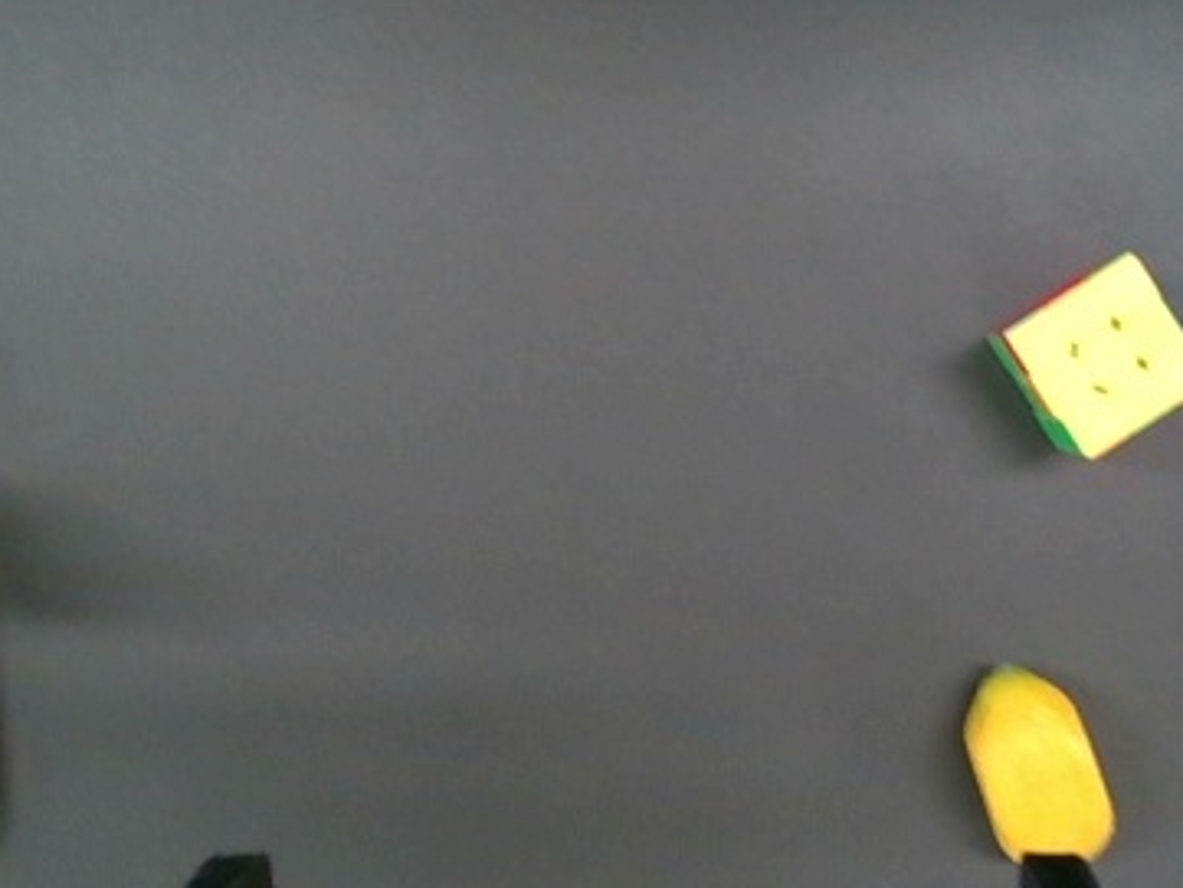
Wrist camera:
To hold on to the puzzle cube at (1102, 358) for as long as possible while panning, which way should the camera go, right or left?
A. right B. left
Answer: A. right
Pulling the puzzle cube at (1102, 358) toward the side edge of the photo it's farthest from: right or left?
A. left B. right
Answer: A. left
